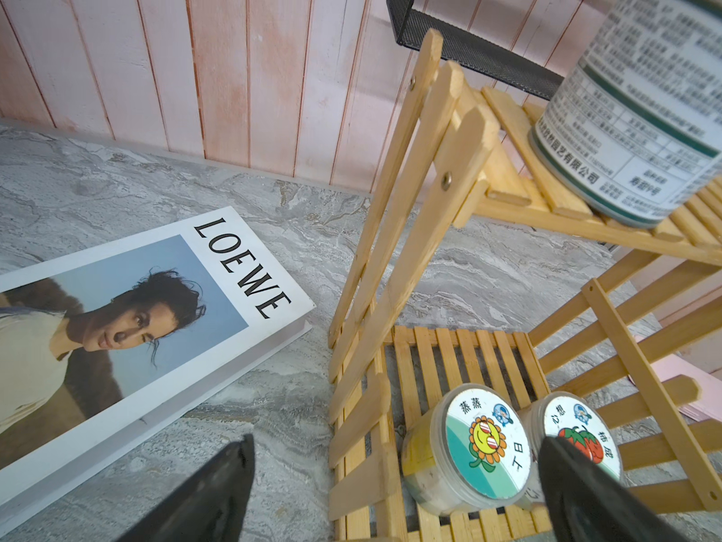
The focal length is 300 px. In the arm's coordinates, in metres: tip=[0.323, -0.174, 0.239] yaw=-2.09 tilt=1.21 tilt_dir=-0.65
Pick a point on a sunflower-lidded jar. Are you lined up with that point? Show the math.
Sunflower-lidded jar: at (465, 452)
Spot straight below the gripper: (309, 519)
Offset right in the picture ≈ 0.094 m
Offset up in the picture ≈ 0.032 m
Picture right, in the arm's axes = (cos(yaw), sin(yaw)) = (cos(-2.09), sin(-2.09)) = (-0.496, -0.868)
Picture up, in the arm's axes = (-sin(yaw), cos(yaw)) = (0.868, -0.496)
Move = offset right × picture right + offset up × picture up = 0.094 × (-0.496, -0.868) + 0.032 × (0.868, -0.496) = (-0.019, -0.097) m
New position = tip + move = (0.323, -0.174) + (-0.019, -0.097) = (0.304, -0.271) m
Length of the move = √((-0.019)² + (-0.097)²) = 0.099 m
Lined up (within 0.02 m)? 0.099 ≥ 0.02, so no
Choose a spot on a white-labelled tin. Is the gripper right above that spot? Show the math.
White-labelled tin: at (691, 75)
Spot straight below the gripper: (309, 519)
Offset right in the picture ≈ 0.064 m
Offset up in the picture ≈ 0.082 m
Picture right, in the arm's axes = (cos(yaw), sin(yaw)) = (cos(-2.09), sin(-2.09)) = (-0.496, -0.868)
Picture up, in the arm's axes = (-sin(yaw), cos(yaw)) = (0.868, -0.496)
Move = offset right × picture right + offset up × picture up = 0.064 × (-0.496, -0.868) + 0.082 × (0.868, -0.496) = (0.039, -0.096) m
New position = tip + move = (0.323, -0.174) + (0.039, -0.096) = (0.362, -0.270) m
Length of the move = √(0.039² + (-0.096)²) = 0.104 m
Lined up (within 0.02 m)? 0.104 ≥ 0.02, so no
